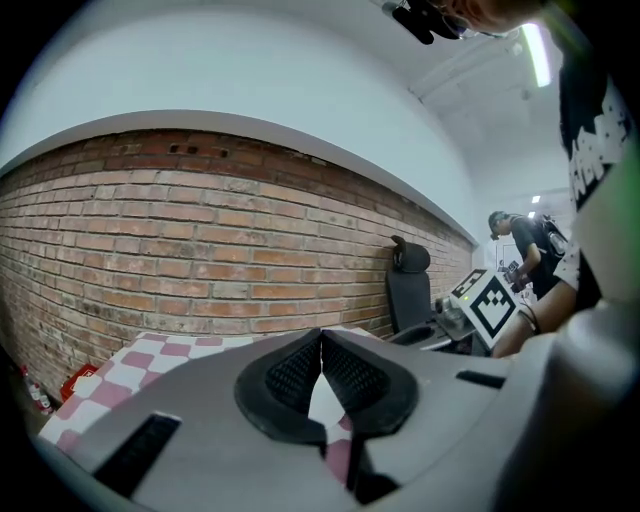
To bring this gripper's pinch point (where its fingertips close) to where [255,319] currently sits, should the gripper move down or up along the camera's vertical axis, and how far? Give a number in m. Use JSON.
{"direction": "down", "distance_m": 0.159}

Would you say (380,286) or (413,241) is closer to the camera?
(380,286)

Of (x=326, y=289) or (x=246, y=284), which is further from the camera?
(x=326, y=289)

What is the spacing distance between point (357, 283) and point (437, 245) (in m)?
0.938

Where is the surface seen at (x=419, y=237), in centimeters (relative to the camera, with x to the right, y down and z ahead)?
(68.7, -12.9, 92.6)

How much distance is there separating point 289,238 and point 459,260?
76.87 inches

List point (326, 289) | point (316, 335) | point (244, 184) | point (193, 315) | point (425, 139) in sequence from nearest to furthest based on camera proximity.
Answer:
point (316, 335) → point (193, 315) → point (244, 184) → point (326, 289) → point (425, 139)

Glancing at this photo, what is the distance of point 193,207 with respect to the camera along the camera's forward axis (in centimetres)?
38.4

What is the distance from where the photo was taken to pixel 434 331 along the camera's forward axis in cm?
16.0

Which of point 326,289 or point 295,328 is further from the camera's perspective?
point 326,289

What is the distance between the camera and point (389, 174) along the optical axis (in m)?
0.594

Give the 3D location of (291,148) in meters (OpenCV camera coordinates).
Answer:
(-0.112, -0.430, 0.522)

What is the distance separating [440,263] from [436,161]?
83.5 cm

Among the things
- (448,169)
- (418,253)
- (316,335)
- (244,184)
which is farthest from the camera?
(448,169)

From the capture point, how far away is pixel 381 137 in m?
0.573

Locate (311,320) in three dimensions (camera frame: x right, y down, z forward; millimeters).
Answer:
(-32, 248, 553)

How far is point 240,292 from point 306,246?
10.95 inches

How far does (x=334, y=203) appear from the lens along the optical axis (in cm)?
61.5

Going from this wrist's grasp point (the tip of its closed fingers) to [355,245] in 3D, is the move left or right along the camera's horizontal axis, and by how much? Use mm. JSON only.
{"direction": "right", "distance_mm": 151}

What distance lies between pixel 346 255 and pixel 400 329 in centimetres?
36.8

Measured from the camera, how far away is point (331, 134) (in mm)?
450

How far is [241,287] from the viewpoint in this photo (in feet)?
1.471

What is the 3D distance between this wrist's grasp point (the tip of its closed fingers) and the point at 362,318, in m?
0.638

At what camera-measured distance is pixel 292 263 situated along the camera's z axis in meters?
0.528

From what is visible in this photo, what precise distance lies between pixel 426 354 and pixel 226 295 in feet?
1.679

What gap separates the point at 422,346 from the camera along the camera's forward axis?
141mm

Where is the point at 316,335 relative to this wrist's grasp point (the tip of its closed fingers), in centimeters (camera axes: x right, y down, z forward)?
(-1.0, 0.2, -1.2)
